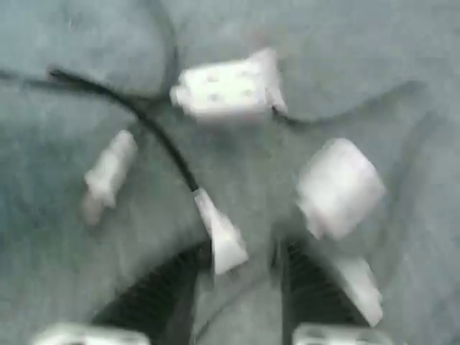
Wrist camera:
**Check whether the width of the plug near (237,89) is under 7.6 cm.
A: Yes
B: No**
A: Yes

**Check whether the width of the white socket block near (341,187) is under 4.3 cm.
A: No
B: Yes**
A: No

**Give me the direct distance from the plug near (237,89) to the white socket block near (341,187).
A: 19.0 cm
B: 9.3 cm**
B: 9.3 cm

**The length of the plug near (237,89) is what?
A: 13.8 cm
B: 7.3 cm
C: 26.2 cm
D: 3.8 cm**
B: 7.3 cm

